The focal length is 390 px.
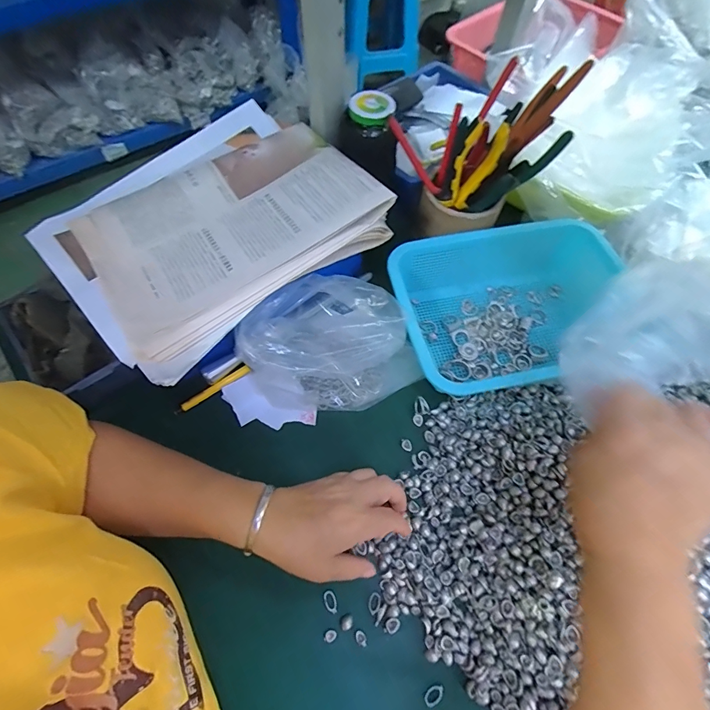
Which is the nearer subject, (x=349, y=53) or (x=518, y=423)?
(x=518, y=423)

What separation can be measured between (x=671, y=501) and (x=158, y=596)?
316mm

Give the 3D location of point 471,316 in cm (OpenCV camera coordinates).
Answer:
(14.5, -4.8, 48.9)

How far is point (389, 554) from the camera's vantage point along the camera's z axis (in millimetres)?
362

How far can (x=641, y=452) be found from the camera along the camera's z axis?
0.727ft

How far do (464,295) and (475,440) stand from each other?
0.650 feet

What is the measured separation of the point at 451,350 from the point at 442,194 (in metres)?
0.18

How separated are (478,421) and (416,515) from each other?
0.12m

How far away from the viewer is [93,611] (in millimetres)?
213

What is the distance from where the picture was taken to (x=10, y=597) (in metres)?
0.18

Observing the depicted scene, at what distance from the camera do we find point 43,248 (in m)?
0.43

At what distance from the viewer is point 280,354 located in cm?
39.8

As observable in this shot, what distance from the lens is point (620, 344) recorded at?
46.7 cm

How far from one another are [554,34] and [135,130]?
2.23m

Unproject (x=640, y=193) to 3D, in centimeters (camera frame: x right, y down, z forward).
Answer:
(35.3, -20.0, 48.3)

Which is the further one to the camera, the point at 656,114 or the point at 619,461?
the point at 656,114

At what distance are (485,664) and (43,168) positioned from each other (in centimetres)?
285.9

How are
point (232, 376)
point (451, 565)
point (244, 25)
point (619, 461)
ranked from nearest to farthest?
point (619, 461), point (451, 565), point (232, 376), point (244, 25)

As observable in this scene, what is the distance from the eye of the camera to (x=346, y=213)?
1.274ft

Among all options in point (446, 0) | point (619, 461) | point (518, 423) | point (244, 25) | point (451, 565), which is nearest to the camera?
point (619, 461)

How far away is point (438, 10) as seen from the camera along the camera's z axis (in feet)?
6.48

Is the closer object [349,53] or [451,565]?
[451,565]

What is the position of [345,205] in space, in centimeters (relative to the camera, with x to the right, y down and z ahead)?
(-1.0, -15.0, 39.4)
